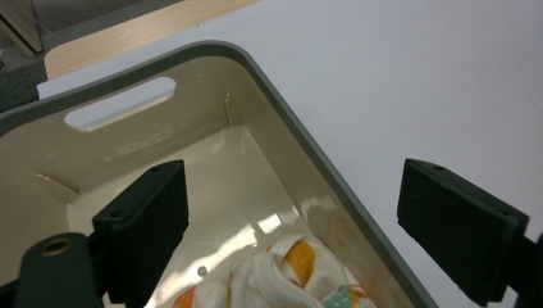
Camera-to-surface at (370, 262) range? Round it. It's 15 cm away.
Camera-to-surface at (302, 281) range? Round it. It's 17 cm away.
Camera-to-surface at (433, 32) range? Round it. It's 34 cm away.
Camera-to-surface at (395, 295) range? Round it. It's 14 cm away.
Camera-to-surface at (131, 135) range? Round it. It's 23 cm away.
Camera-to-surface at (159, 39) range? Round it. It's 38 cm away.
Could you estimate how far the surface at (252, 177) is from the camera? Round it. The camera is 24 cm from the surface at (252, 177).
